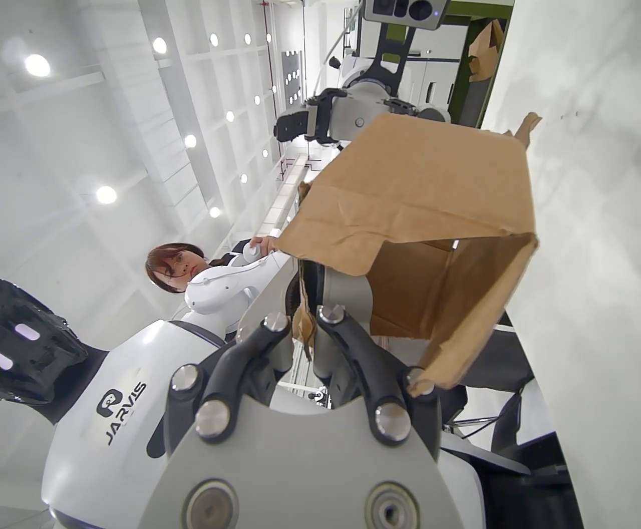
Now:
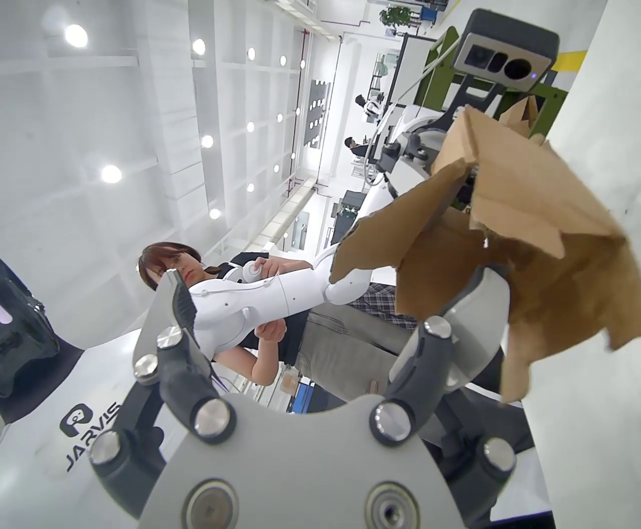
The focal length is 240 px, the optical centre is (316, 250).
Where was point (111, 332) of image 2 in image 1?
hidden
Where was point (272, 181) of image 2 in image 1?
[263, 167]
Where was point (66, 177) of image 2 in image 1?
[65, 207]
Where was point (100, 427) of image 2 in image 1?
[130, 404]
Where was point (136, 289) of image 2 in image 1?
[158, 299]
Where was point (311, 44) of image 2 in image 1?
[273, 14]
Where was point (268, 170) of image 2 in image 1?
[257, 156]
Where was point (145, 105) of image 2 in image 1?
[122, 119]
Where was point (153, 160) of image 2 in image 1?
[143, 172]
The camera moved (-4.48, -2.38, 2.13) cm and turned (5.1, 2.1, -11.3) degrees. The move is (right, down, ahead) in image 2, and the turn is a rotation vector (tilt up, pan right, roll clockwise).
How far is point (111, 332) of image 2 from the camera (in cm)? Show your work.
In image 1: hidden, so can't triangulate
Depth ≈ 368.0 cm
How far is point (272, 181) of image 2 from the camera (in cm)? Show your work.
In image 1: (263, 167)
Lens distortion: small
Without the rotation = (263, 167) rotated by (-5.1, -2.1, 11.3) degrees = (270, 180)
Disparity in x = 270 − 272 = -2 px, too small to triangulate
Depth ≈ 606.3 cm
